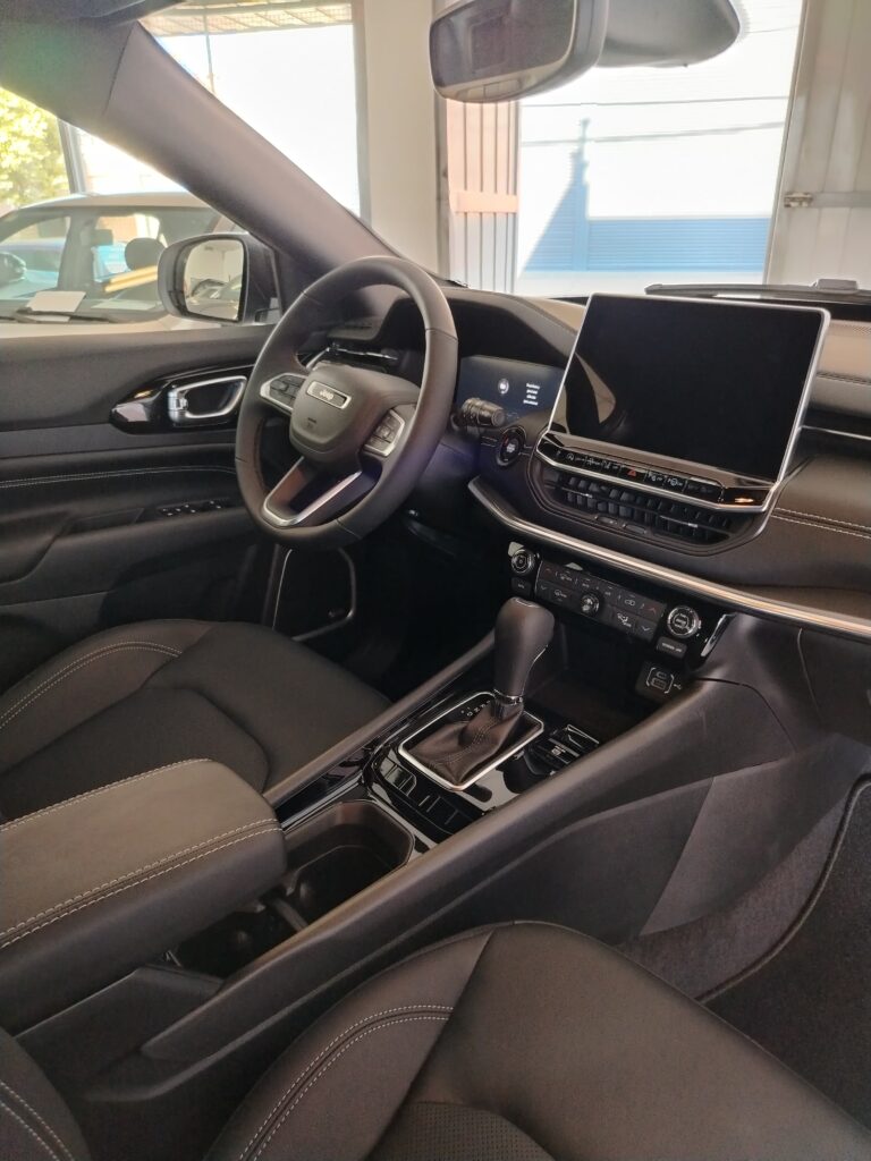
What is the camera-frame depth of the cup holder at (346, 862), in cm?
67.2
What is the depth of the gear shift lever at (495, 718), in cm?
75.2
